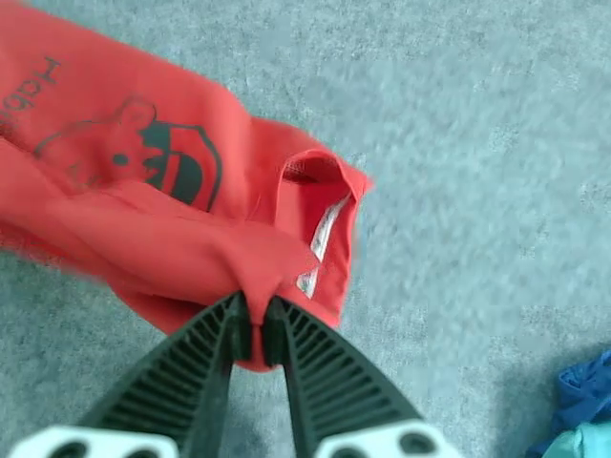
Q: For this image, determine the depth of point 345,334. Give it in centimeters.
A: 28.7 centimeters
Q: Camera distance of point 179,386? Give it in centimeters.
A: 9.1 centimeters
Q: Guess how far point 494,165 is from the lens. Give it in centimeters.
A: 32.0 centimeters
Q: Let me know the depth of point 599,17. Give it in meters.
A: 0.355 meters
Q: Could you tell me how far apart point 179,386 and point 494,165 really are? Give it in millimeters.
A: 294 millimeters
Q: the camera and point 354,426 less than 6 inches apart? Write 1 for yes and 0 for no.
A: 1
